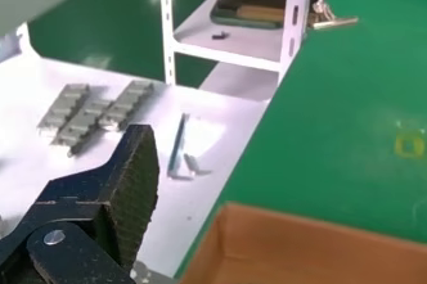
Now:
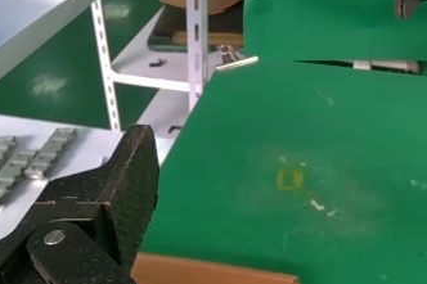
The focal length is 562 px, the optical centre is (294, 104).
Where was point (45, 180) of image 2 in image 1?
[121, 132]
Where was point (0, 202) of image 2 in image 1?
[73, 151]
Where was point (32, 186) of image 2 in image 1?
[106, 139]
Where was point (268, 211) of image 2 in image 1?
[389, 178]
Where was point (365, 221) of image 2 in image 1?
out of view
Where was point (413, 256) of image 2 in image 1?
out of view
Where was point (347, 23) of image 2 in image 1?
out of view
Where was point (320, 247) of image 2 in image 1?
out of view
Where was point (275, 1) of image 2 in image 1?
out of view
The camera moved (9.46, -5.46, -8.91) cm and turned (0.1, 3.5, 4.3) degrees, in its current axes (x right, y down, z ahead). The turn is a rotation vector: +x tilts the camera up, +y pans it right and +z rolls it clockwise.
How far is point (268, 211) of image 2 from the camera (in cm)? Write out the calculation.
Match in image 1: (389, 178)
Lens distortion: small
Without the rotation = (389, 178) rotated by (-0.1, -3.5, -4.3) degrees = (359, 172)
Disparity in x = 359 - 268 = 91 px
Pixels from centre = 359 - 294 = 65 px
Depth = (focal length × move right - pixels from centre × move ahead) / disparity = (562 × 9.46 - 65 × (-8.91)) / 91 = (5316.52 - (-579.15)) / 91 = 5895.67 / 91 = 64.8 cm
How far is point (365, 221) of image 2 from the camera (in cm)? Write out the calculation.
Match in image 1: out of view, so can't triangulate
Depth ≈ 63.5 cm
